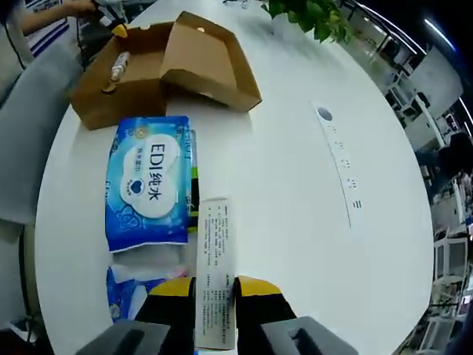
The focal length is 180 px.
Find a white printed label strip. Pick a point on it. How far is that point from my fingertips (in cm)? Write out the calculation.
Where the fingertips would meet: at (230, 272), depth ≈ 12.8 cm
White printed label strip: at (215, 254), depth ≈ 12.4 cm
Forward = object depth - fingertip depth = 12.4 - 12.8 = -0.4 cm
Right of the fingertips ≈ -1.1 cm
Down from the fingertips ≈ -1.6 cm
Straight-line distance = √(forward² + right² + down²) = √((-0.4)² + (-1.1)² + (-1.6)²) = 2.0 cm
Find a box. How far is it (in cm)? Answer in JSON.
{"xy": [201, 61], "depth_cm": 26.0}
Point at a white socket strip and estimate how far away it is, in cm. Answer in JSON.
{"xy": [338, 159], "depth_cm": 28.5}
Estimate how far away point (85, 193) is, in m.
0.226
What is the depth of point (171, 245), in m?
0.218
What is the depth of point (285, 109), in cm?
30.6
